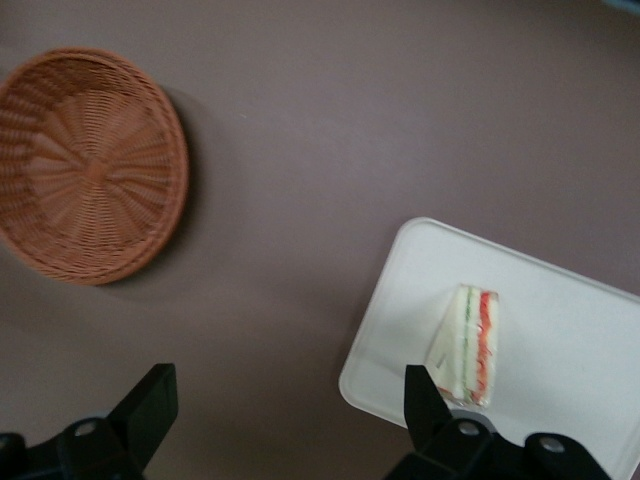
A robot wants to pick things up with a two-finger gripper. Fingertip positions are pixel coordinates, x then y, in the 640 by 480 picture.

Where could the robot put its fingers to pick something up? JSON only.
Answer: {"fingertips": [[434, 381], [495, 395]]}

